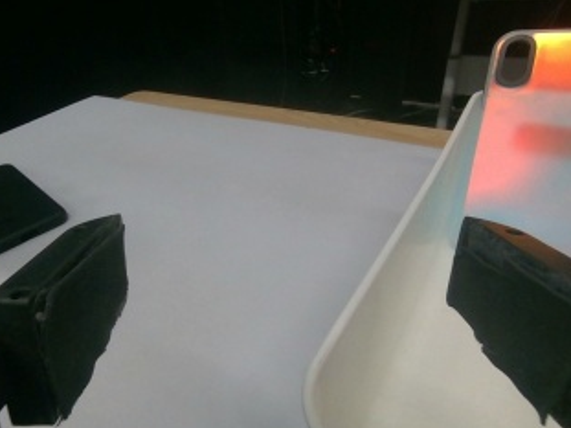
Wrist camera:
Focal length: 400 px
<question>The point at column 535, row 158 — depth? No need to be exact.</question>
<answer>28 centimeters</answer>
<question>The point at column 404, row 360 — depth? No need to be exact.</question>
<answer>22 centimeters</answer>
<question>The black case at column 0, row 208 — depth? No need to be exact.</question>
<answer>34 centimeters</answer>
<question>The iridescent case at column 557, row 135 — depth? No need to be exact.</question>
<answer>27 centimeters</answer>
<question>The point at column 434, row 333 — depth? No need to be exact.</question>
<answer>23 centimeters</answer>
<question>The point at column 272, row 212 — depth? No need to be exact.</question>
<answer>34 centimeters</answer>
